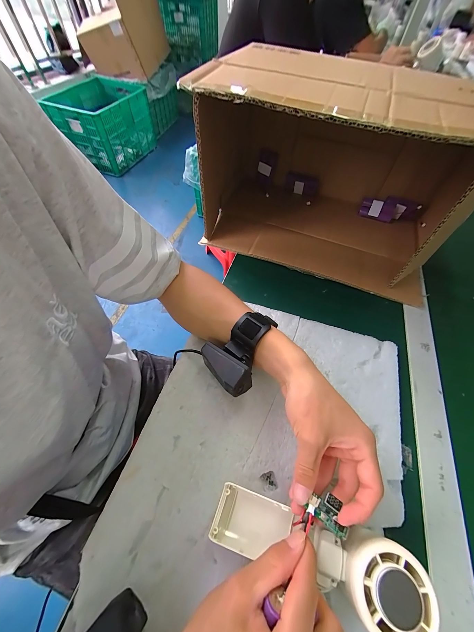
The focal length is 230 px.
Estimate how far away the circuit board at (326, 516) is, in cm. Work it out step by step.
Opposite edges: (305, 504), (346, 536)
Real size ≈ 4.3 cm
Apparent size = √((346 - 305)² + (536 - 504)²) = 52 px
Depth = focal length × real size / apparent size = 230 × 4.3 / 52 = 19.0 cm
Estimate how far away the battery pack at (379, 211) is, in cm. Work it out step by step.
Opposite edges: (361, 204), (394, 212)
Real size ≈ 7.2 cm
Apparent size = √((394 - 361)² + (212 - 204)²) = 34 px
Depth = focal length × real size / apparent size = 230 × 7.2 / 34 = 48.7 cm
